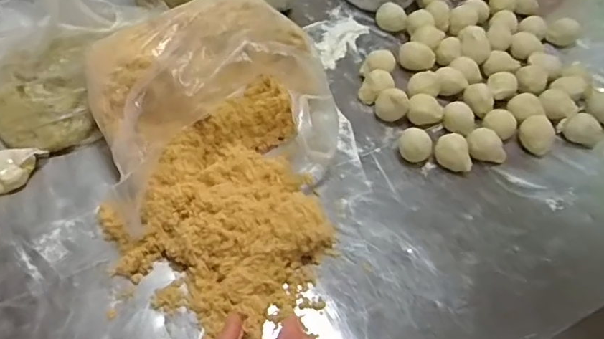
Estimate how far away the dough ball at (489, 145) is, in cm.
63.0
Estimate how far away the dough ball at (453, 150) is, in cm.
63.1
